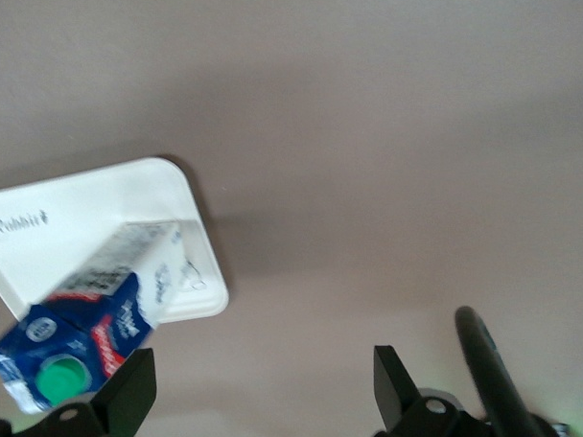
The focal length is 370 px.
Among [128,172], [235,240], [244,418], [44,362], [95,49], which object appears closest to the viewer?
[44,362]

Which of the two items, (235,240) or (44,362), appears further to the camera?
(235,240)

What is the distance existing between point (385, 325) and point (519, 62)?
0.340 meters

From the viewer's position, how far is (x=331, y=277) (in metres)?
0.468

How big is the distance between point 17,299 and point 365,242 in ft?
1.552

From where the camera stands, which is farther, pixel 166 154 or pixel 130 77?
pixel 166 154

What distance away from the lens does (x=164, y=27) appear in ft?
1.137

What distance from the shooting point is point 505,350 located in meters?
0.513

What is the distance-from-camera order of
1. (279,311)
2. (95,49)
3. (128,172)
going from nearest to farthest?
(95,49) < (128,172) < (279,311)

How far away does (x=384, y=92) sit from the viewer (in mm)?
365

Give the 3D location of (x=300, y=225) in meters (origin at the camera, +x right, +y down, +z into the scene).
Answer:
(0.011, 0.009, 0.436)

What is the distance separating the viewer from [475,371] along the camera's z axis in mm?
110

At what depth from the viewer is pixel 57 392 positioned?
0.896 feet

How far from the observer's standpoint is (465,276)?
459 mm

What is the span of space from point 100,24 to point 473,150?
39.1cm

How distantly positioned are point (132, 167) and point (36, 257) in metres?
0.195

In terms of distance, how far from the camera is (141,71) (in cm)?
36.5

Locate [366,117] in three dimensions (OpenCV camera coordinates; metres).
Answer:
(0.076, -0.103, 0.377)

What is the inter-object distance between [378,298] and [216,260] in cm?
21.2

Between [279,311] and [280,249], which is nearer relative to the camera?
[280,249]

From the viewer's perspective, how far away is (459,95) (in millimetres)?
363

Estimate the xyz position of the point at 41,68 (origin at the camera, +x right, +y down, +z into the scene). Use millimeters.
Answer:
(-252, -151, 368)

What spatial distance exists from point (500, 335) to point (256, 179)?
39.0 centimetres
